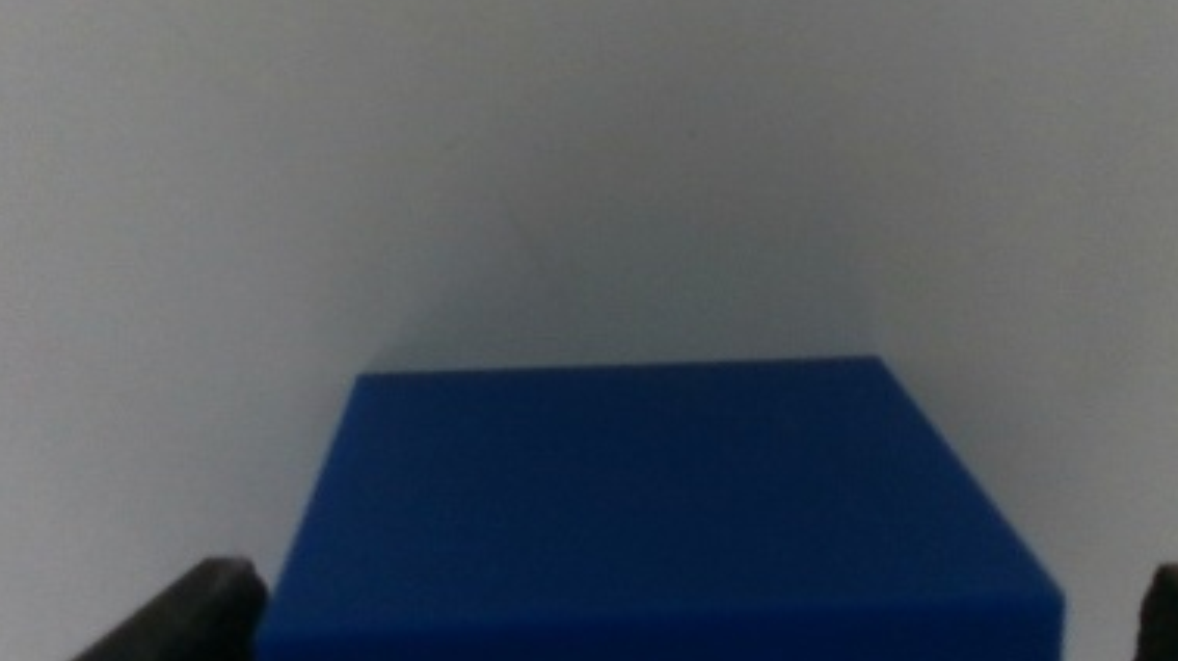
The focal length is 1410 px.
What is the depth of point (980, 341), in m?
0.148
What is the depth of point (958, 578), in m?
0.104
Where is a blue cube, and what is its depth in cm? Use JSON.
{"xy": [665, 618], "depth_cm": 9.9}
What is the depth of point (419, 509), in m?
0.116
